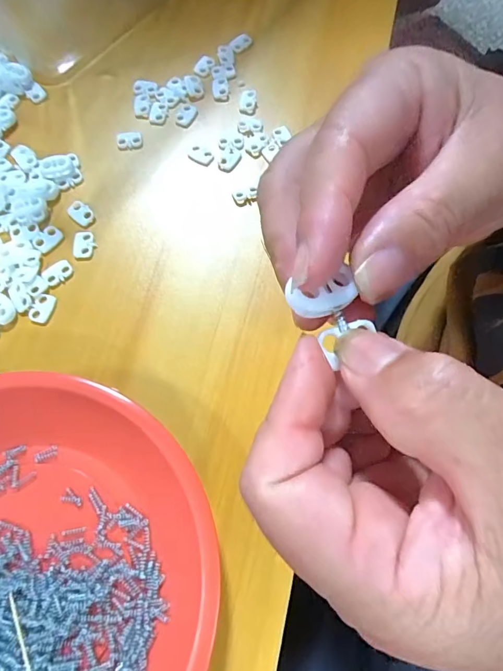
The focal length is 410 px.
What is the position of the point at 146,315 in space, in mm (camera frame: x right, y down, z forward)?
(-65, -12, 257)

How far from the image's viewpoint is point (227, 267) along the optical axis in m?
0.266

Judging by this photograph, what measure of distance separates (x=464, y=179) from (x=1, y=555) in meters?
0.258

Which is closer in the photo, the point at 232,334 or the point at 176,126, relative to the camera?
the point at 232,334

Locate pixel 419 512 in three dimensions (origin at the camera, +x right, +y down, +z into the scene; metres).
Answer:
(0.038, 0.040, 0.093)

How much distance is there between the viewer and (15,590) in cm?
20.1

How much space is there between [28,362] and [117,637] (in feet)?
0.501

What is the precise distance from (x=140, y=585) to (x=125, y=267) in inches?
7.13

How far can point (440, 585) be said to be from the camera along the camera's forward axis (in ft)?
0.276

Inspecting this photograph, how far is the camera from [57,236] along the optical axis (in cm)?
27.3

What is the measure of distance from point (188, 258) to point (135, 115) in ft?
0.428

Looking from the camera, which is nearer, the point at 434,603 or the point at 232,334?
the point at 434,603

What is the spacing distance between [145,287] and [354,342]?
7.15 inches

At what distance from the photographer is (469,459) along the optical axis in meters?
0.084

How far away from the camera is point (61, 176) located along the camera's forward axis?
0.285 meters

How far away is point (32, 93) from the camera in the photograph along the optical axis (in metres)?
0.316

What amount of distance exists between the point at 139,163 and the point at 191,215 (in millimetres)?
60

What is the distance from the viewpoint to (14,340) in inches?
9.89

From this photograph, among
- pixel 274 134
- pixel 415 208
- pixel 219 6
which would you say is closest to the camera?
pixel 415 208

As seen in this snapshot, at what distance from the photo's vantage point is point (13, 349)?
24.9cm

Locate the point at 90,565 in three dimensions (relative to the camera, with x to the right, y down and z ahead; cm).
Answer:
(-8.1, 11.6, 20.7)

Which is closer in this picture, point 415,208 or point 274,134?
point 415,208

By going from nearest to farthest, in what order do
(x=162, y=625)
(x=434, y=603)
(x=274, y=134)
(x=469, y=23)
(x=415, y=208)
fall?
(x=434, y=603) < (x=415, y=208) < (x=162, y=625) < (x=274, y=134) < (x=469, y=23)
